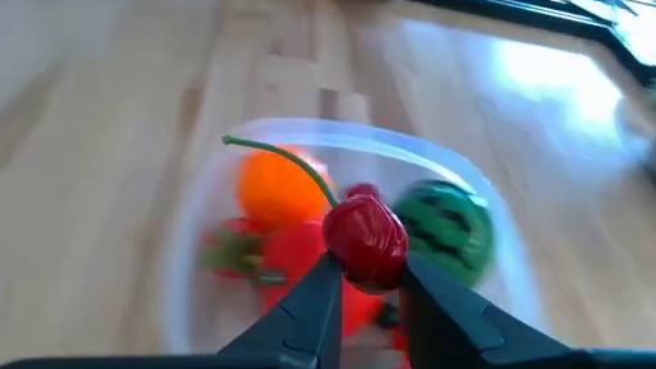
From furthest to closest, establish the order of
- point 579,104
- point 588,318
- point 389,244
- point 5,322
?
point 579,104 > point 588,318 > point 5,322 > point 389,244

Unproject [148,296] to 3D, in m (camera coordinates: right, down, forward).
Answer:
(-0.088, 0.055, 0.202)

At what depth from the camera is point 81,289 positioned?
0.20m

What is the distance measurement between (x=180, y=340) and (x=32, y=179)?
0.433 ft

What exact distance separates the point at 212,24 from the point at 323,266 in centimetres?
34.9

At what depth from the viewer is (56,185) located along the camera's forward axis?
9.21 inches

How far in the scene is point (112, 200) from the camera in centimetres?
23.5

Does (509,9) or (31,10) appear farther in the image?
(509,9)

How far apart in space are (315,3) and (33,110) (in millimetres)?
302

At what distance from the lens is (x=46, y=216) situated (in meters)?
0.22

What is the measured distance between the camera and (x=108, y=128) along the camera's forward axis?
0.27 metres

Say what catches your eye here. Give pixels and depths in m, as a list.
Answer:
- cherry (365, 236): 0.100 m

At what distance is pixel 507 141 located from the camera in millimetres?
361

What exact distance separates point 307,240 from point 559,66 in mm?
447

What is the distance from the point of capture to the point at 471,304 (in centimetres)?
7.4

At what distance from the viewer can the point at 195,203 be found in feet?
0.79

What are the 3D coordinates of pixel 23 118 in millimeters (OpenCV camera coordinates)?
(-192, -41, 262)

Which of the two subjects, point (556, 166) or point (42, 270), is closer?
point (42, 270)
